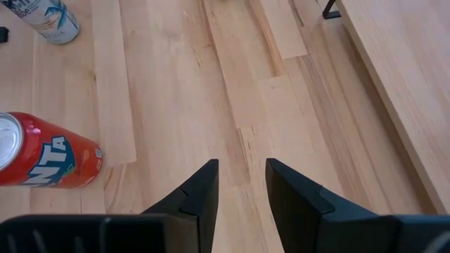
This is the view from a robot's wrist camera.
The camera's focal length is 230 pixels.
Question: Dragging both straight at the camera, does the silver lid reach it after the white can at (46, 14)?
Answer: no

Question: Scanning this photo from bottom to top, which of the silver lid or the white can at (46, 14) do you reach last?
Answer: the white can

Question: If the two objects were slid sideways until they lined up along the camera's line of sight, which would block the other from view, the red can at (50, 158) or the white can at (46, 14)?
Answer: the red can

Question: Discarding the one that sits lower in the picture, which of the white can at (46, 14) or the silver lid is kept?
Answer: the white can

Question: If arms enter from the left and right edges of the photo and the nearer arm always does the grasp, should the left arm take the silver lid?
Answer: yes

